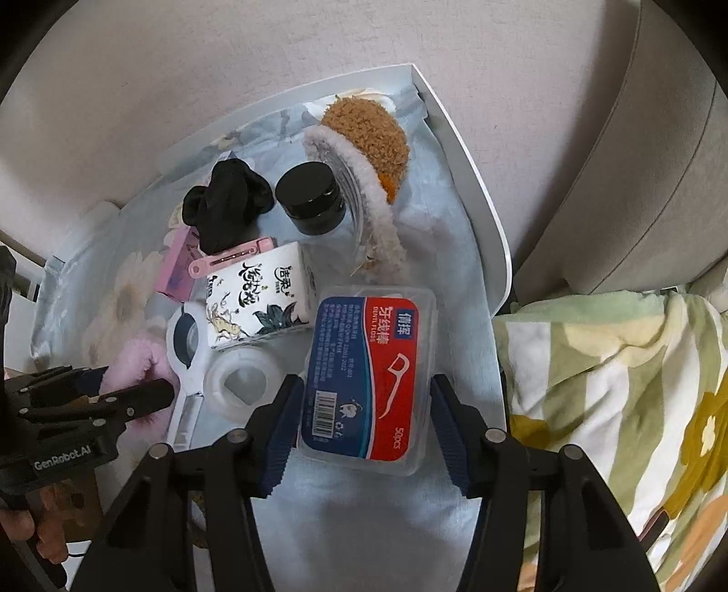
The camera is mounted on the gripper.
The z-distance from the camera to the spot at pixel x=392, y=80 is 0.167 m.
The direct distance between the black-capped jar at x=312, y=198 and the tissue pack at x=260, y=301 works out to 0.060 m.
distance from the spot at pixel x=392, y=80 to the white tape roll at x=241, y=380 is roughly 0.237 m
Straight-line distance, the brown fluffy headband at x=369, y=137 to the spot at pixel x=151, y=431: 0.223 m.
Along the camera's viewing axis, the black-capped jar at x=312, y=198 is 0.138 m out.
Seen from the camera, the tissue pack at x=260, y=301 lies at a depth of 0.137 m.
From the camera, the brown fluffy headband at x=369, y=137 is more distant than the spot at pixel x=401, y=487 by 0.030 m.
